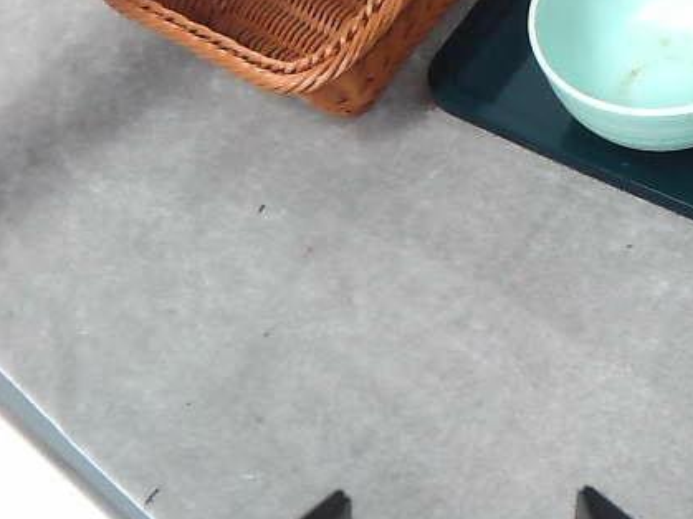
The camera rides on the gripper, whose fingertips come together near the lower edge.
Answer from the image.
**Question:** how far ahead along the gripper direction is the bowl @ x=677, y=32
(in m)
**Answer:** Approximately 0.297 m.

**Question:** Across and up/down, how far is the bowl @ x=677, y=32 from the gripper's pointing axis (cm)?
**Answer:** 10.8 cm right and 7.8 cm up.

